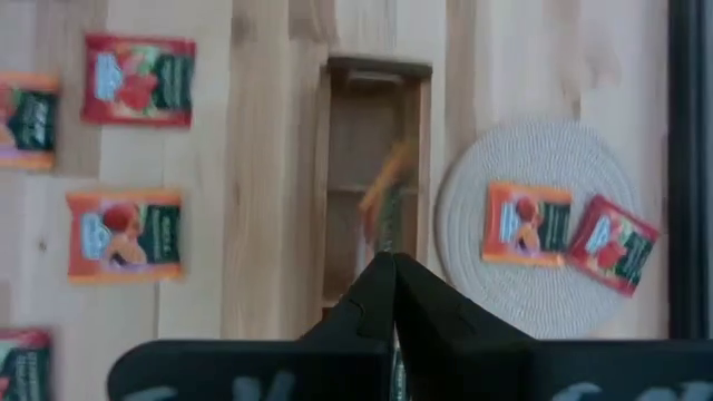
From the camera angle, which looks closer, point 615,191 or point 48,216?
point 48,216

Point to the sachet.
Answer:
[383,206]

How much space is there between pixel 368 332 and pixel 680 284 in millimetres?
406

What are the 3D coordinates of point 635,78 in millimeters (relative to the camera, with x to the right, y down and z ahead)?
(262, -117, 339)

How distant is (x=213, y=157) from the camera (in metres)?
0.27

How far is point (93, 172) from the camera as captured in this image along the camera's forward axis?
10.17 inches

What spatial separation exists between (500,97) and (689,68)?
18.7 cm

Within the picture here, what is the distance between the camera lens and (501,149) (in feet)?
1.00

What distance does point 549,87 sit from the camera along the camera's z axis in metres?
0.32

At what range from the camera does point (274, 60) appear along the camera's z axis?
28.3 centimetres

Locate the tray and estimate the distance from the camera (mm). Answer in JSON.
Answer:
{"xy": [373, 123], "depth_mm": 290}

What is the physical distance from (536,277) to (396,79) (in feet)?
0.67

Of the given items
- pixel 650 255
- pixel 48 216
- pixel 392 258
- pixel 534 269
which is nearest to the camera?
pixel 392 258

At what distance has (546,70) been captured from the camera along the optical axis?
323mm

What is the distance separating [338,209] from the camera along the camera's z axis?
0.28 m

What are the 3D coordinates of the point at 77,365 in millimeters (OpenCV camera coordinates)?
(-198, 115, 254)

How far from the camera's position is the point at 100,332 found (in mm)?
257

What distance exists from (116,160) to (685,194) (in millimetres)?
482
